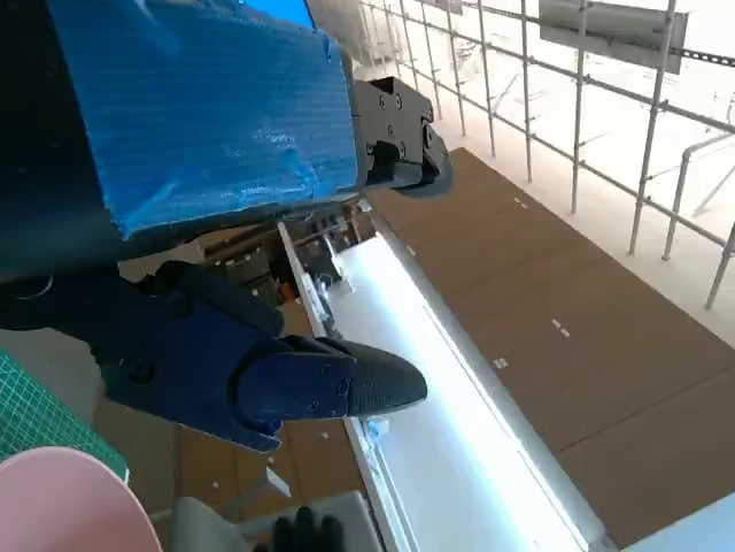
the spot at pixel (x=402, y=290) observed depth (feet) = 10.5
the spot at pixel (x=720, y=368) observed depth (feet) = 6.0
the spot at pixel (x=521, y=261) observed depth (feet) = 8.5
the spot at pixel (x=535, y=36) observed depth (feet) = 10.9
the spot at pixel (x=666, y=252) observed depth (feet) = 8.8
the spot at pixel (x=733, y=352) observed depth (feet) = 6.1
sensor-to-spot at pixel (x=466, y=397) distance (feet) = 8.1
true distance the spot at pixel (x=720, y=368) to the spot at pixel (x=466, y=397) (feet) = 3.7
